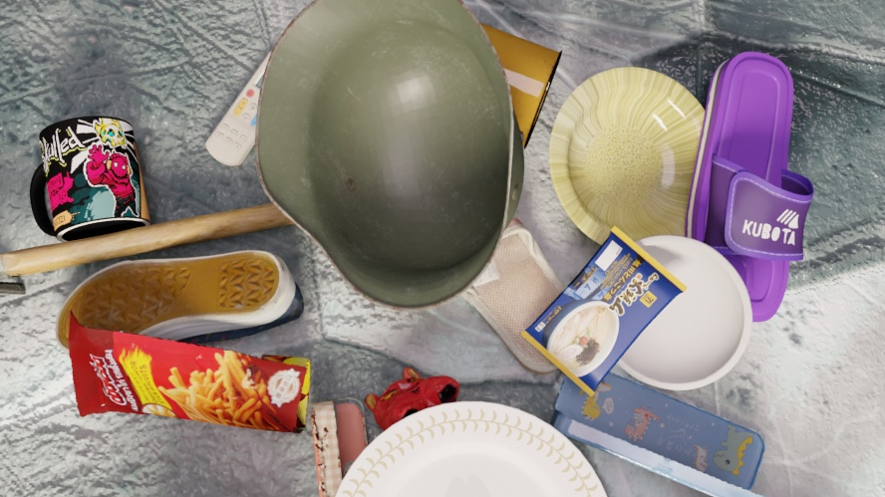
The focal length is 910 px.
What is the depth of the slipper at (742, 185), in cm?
87.9
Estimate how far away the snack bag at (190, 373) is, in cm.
81.1
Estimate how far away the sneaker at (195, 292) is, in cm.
84.4
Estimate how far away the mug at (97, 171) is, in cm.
85.6
